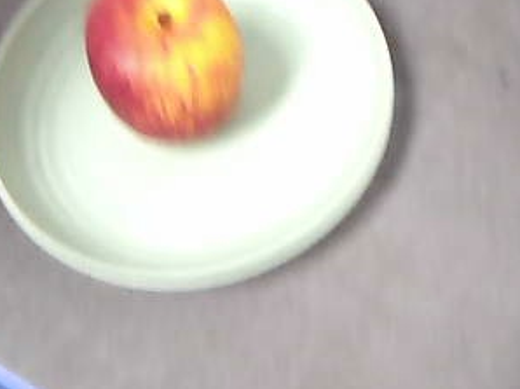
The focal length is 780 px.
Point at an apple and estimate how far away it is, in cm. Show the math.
Position in the image: (164, 44)
Edges: (91, 73), (240, 36)
Size in pixels = sqrt((240 - 91)^2 + (73 - 36)^2) = 154 px
True size: about 6.8 cm
Depth = focal length * true size / size in pixels = 780 * 6.8 / 154 = 34.4 cm
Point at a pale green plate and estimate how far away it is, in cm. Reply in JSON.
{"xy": [140, 213], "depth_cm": 38.4}
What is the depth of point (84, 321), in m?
0.37
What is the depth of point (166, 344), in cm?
36.8
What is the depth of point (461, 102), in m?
0.40
